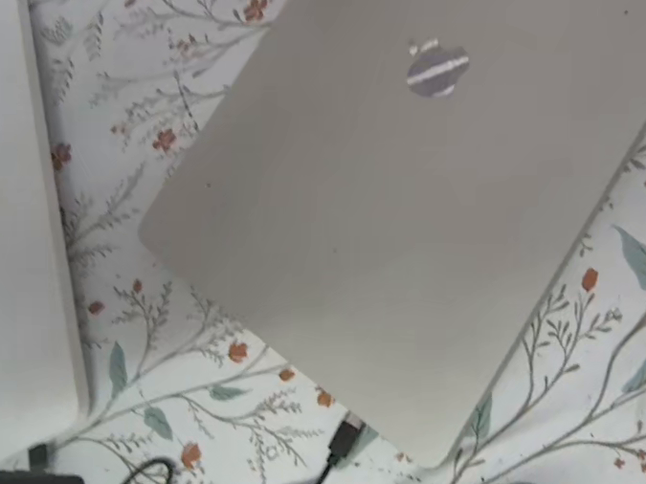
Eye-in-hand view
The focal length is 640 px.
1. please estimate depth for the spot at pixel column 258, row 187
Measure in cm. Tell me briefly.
I'd estimate 35.7 centimeters.
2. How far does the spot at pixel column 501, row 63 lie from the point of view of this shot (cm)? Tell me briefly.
Approximately 31.2 centimeters.
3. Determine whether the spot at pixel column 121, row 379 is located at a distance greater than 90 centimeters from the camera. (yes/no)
no
